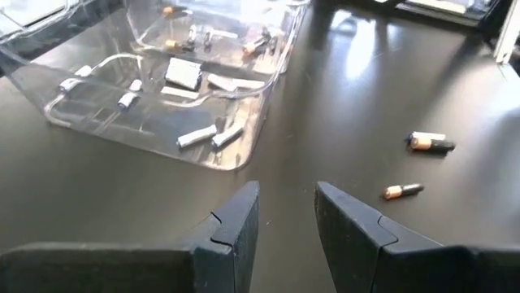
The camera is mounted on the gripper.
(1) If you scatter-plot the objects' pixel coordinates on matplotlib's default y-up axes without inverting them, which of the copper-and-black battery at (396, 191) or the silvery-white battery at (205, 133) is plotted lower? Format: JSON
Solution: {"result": "the silvery-white battery"}
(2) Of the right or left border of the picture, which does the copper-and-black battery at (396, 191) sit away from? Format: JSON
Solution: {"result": "left"}
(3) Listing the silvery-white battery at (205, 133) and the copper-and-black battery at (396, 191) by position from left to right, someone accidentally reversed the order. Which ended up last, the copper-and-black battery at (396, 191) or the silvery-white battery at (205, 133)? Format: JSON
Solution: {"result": "the silvery-white battery"}
